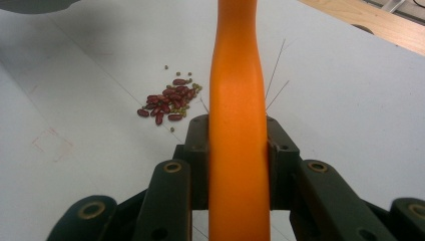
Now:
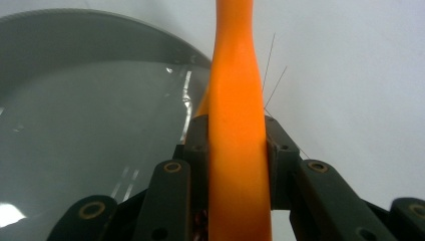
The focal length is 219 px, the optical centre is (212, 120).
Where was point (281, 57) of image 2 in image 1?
[173, 34]
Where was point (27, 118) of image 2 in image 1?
[43, 89]
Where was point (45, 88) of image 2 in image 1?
[51, 75]
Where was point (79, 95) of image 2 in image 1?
[70, 74]
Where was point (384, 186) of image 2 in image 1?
hidden
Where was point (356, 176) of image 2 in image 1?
hidden
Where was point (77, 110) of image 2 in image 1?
[69, 80]
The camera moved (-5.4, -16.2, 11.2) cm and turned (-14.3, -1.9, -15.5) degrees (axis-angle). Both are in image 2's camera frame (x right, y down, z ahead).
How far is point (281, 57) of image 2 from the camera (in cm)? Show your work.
Match in image 1: (173, 34)
Lens distortion: small
Without the rotation = (173, 34) rotated by (14.3, 1.9, 15.5) degrees = (211, -44)
Parallax in y = -44 - 57 = -101 px
Pixels from centre = -44 - 120 = -164 px
Depth = (focal length · move down - pixels from centre · move ahead) / parallax = (219 · (-16.2) - (-164) · 11.2) / (-101) = (-3547.8 - (-1836.8)) / (-101) = -1711 / (-101) = 16.9 cm
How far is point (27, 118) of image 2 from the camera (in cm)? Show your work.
Match in image 1: (43, 89)
Lens distortion: small
Without the rotation = (43, 89) rotated by (14.3, 1.9, 15.5) degrees = (62, -16)
Parallax in y = -16 - 118 = -134 px
Pixels from centre = -16 - 120 = -136 px
Depth = (focal length · move down - pixels from centre · move ahead) / parallax = (219 · (-16.2) - (-136) · 11.2) / (-134) = (-3547.8 - (-1523.2)) / (-134) = -2024.6 / (-134) = 15.1 cm
